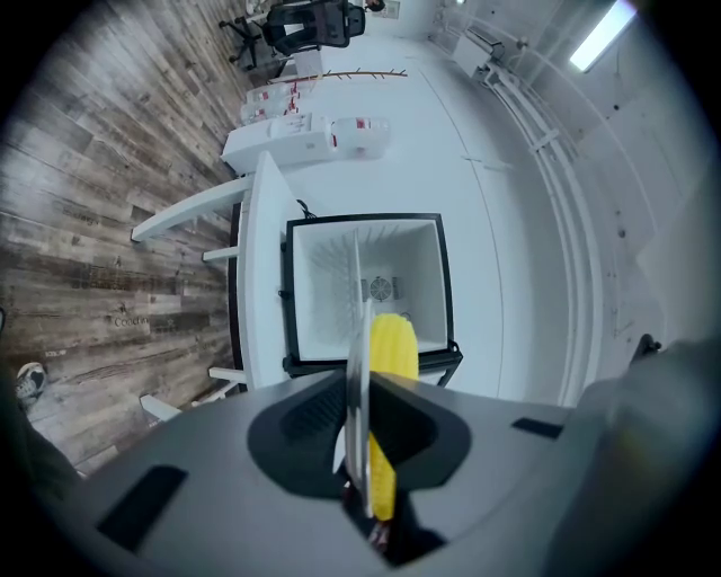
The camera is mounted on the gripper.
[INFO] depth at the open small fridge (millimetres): 667
